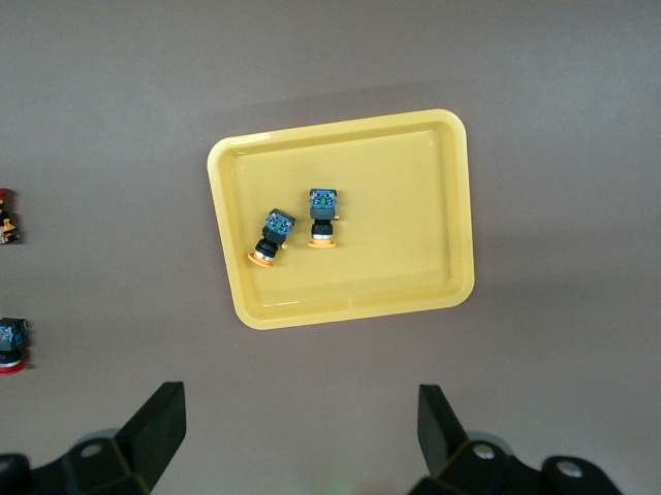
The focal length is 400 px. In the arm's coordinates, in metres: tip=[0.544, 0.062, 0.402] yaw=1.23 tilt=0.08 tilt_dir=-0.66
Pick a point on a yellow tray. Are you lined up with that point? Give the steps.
Yellow tray: pixel (341, 129)
Going straight down, the gripper lands at: (328, 240)
Error right in the image: about 0.018 m
Error up in the image: about 0.143 m
Image right, in the arm's axes = (cos(yaw), sin(yaw)) = (cos(1.23), sin(1.23)) = (0.334, 0.942)
Image up, in the arm's axes = (-sin(yaw), cos(yaw)) = (-0.942, 0.334)
Move = error right * image right + error up * image up = 0.018 * (0.334, 0.942) + 0.143 * (-0.942, 0.334) = (-0.129, 0.065) m
Target = tip + move = (0.544, 0.062) + (-0.129, 0.065) = (0.415, 0.127) m
Length of the move = sqrt((-0.129)^2 + 0.065^2) = 0.144 m
Lined up (within 0.02 m)? 0.144 >= 0.02, so no
